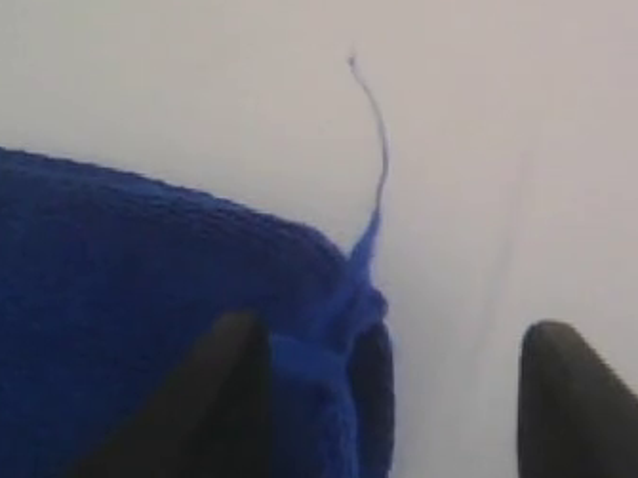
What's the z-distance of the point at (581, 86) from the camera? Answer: About 7.3 in.
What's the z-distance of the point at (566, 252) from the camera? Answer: About 6.8 in.
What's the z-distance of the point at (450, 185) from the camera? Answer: About 7.1 in.
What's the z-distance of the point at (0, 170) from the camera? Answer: About 7.1 in.
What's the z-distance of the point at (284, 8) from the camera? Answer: About 7.7 in.
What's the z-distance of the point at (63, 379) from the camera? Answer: About 6.3 in.
